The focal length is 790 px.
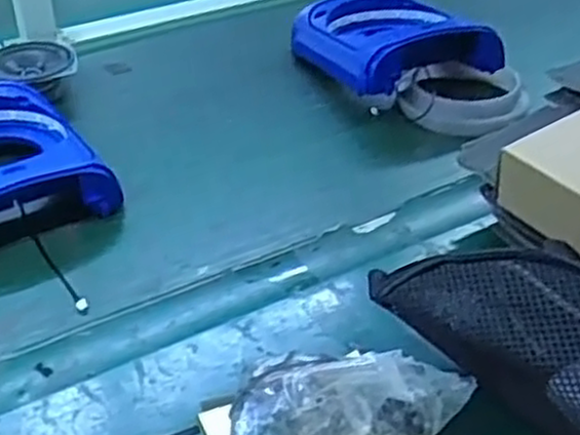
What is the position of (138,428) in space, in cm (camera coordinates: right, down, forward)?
(-9.7, 13.4, 49.7)

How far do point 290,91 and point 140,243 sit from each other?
29.6cm

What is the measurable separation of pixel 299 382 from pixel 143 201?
0.335m

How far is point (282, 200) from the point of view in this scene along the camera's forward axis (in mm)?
713

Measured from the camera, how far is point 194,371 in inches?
21.16

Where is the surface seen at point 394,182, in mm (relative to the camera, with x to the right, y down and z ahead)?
(94, -32, 722)

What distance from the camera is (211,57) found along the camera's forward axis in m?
0.938

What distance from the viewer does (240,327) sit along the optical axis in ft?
1.882

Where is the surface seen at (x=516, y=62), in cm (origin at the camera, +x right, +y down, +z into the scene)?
(37.7, -25.9, 135.5)

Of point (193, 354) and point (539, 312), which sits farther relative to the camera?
point (193, 354)

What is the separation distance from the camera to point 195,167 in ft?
2.583

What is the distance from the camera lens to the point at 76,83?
0.890 metres

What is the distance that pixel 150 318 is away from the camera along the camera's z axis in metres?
0.586

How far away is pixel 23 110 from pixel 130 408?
362 mm

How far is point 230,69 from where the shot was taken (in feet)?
3.026

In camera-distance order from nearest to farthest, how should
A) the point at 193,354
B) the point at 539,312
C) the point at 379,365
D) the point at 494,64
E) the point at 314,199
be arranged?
the point at 379,365, the point at 539,312, the point at 193,354, the point at 314,199, the point at 494,64

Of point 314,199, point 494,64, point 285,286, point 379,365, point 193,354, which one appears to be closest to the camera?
point 379,365

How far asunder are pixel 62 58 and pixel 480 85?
1.482 ft

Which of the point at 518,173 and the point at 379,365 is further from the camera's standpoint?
the point at 518,173

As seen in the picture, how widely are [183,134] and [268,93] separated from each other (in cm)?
11.0

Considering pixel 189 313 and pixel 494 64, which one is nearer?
pixel 189 313

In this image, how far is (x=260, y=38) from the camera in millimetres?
959

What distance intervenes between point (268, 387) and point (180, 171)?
36.6 cm
